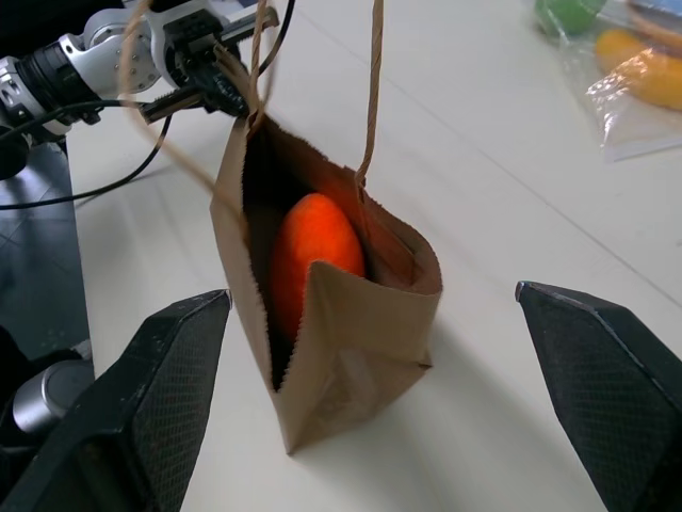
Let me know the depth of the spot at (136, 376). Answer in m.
I'd estimate 0.062 m.
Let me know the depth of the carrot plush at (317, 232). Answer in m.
I'd estimate 0.217 m.
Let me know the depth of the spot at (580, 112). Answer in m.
I'd estimate 0.412 m.
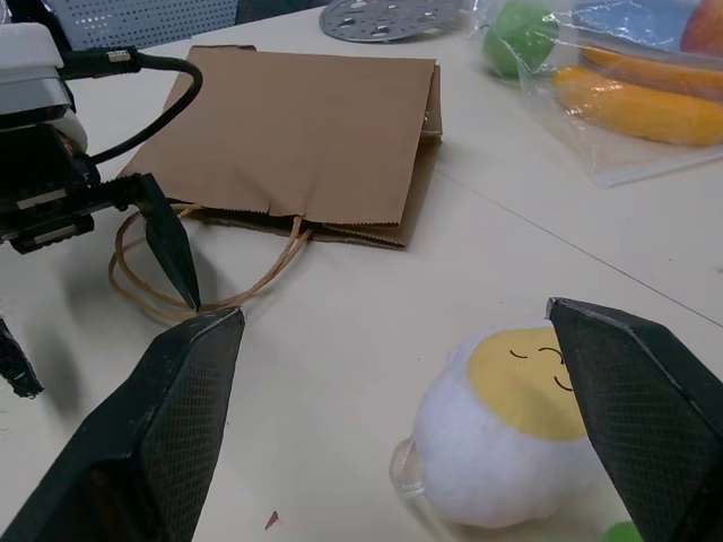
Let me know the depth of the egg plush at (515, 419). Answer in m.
I'd estimate 0.139 m.
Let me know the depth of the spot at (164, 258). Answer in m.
I'd estimate 0.238 m.
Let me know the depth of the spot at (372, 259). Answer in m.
I'd estimate 0.287 m.
